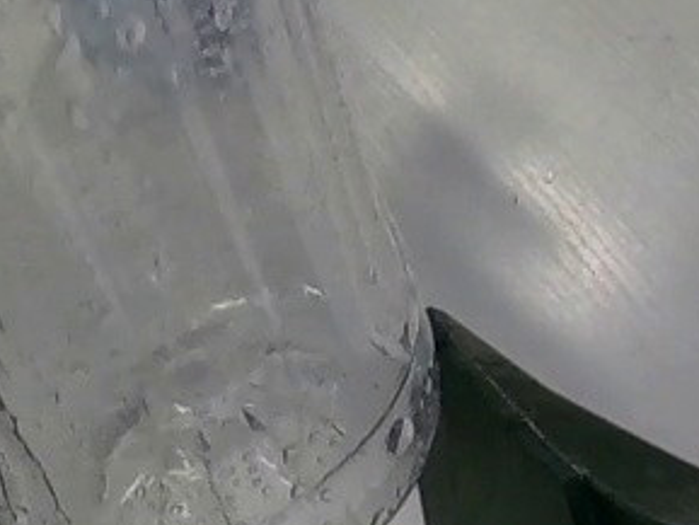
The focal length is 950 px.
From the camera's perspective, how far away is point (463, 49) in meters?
0.346

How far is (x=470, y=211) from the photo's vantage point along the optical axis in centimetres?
33.3

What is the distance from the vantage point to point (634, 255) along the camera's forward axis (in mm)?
309

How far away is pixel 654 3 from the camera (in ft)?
1.058

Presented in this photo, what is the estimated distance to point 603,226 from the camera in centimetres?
31.4

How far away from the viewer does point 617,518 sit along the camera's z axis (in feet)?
0.243

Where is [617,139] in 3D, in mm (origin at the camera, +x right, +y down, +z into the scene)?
(86, -40, 318)

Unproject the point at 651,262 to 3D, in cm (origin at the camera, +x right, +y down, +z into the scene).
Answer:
(9.2, -0.1, 30.6)

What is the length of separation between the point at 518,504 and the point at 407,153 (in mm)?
263

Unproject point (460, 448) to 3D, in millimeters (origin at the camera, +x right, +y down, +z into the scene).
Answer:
(13, 21, 114)

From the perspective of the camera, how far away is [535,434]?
9.7 centimetres

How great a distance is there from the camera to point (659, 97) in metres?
0.315

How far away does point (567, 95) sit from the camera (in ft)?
1.076
